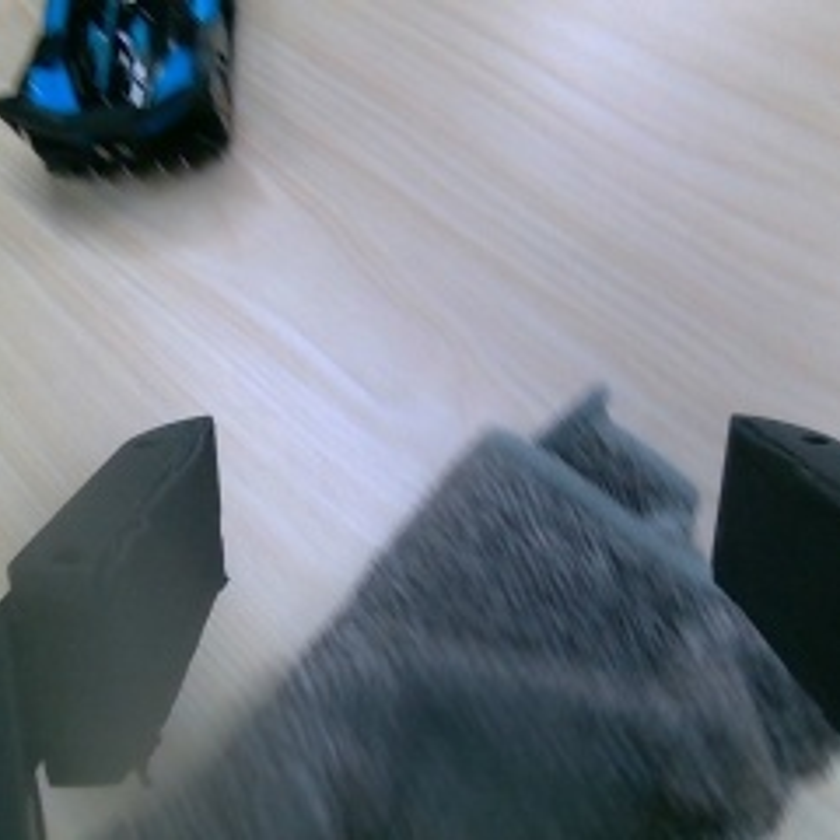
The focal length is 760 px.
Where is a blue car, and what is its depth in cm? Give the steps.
Position in the image: (117, 106)
Edge pixels: (19, 87), (229, 87)
Size in the image = 229 - 19 = 210 px
Real size ≈ 6.4 cm
Distance = focal length * real size / size in the image = 760 * 6.4 / 210 = 23.2 cm
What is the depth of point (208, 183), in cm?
25.3
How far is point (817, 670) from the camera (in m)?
0.080
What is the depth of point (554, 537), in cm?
18.4
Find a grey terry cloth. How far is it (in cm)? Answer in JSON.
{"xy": [540, 691], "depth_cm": 16.9}
